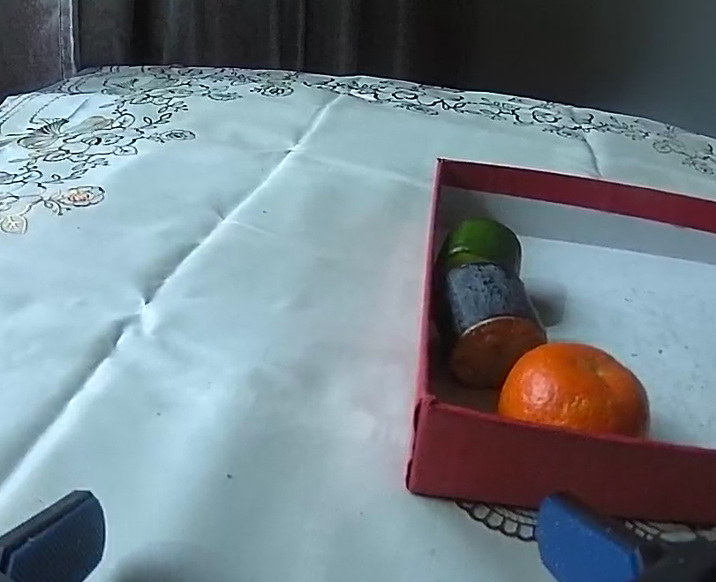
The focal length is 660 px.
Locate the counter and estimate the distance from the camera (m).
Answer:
(183, 307), 0.248 m

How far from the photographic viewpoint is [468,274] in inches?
8.73

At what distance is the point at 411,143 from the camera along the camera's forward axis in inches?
17.10

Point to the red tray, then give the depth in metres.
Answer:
[649,475], 0.159 metres

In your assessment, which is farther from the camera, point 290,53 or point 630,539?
point 290,53

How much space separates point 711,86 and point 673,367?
3.255 feet

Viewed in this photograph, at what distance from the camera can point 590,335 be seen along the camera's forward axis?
0.252 metres

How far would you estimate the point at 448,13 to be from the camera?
123.6 centimetres

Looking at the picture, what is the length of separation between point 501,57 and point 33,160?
104.5 cm

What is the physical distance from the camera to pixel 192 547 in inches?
6.10

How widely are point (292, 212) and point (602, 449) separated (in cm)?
21.3

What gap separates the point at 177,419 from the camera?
7.72 inches

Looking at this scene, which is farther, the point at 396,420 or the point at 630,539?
the point at 396,420

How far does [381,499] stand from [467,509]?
0.024 metres

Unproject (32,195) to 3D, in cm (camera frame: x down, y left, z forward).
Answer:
(-5.6, 18.2, 33.6)

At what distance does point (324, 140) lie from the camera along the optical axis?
431 mm

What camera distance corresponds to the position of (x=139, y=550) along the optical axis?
5.99 inches

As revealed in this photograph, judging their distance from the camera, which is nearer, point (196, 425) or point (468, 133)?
point (196, 425)

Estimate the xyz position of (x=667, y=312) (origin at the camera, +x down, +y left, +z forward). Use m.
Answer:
(0.008, -0.138, 0.272)
